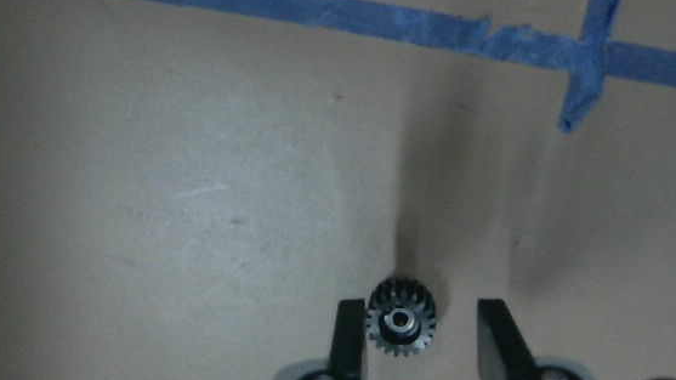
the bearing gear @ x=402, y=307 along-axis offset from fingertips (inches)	0.5
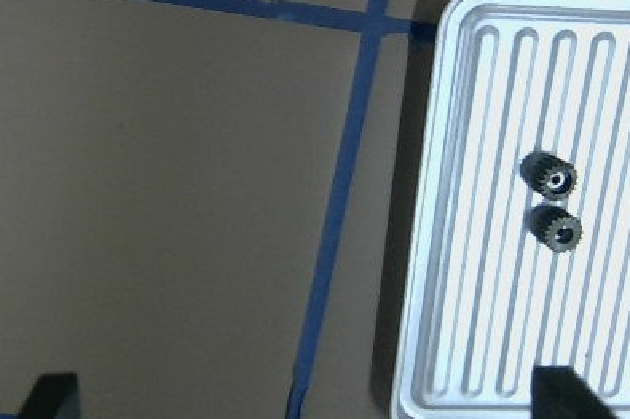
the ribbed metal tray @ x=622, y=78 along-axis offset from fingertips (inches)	8.9
